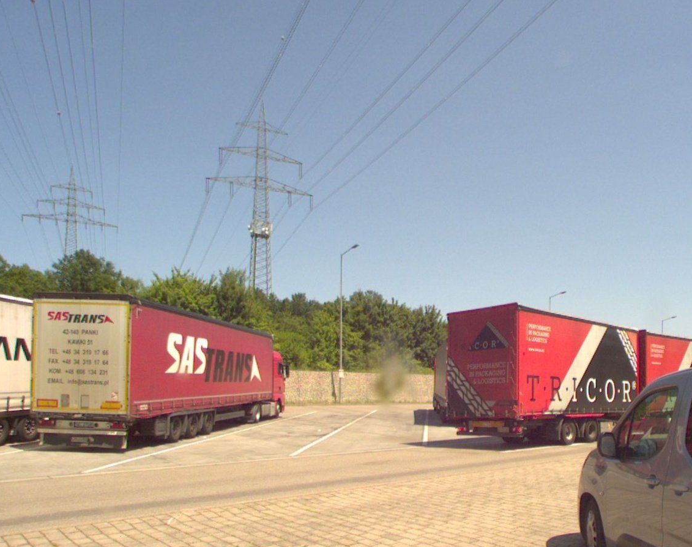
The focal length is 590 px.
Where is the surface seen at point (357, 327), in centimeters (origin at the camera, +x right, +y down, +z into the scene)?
(138, 502, 5674)

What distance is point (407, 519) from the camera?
252 inches

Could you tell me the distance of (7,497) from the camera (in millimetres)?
9324

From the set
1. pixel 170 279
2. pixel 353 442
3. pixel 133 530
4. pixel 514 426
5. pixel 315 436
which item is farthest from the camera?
pixel 170 279

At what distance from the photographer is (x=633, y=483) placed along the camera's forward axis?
3831mm

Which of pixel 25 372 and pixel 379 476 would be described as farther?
pixel 25 372

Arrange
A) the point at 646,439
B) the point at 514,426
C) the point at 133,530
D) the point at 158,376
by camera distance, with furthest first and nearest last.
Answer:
1. the point at 158,376
2. the point at 514,426
3. the point at 133,530
4. the point at 646,439

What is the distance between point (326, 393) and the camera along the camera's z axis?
47.7 m

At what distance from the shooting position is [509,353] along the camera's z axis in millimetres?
15722

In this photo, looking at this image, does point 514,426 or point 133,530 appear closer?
point 133,530

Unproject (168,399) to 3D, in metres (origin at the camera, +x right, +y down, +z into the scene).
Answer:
(-5.12, 3.69, 17.86)

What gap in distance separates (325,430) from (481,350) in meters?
8.97

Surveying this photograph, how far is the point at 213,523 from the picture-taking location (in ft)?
20.7

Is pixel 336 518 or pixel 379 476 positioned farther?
pixel 379 476

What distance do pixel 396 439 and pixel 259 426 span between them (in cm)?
746

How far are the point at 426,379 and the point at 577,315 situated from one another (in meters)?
37.6

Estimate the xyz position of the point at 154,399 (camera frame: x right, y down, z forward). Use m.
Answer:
(-5.22, 3.48, 16.91)

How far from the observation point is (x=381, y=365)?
182 feet

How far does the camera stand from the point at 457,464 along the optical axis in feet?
40.0

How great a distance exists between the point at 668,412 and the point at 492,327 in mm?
12918

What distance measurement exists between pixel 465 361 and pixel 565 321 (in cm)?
349

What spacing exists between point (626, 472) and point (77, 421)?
1498 centimetres

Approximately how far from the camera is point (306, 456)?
15.0m
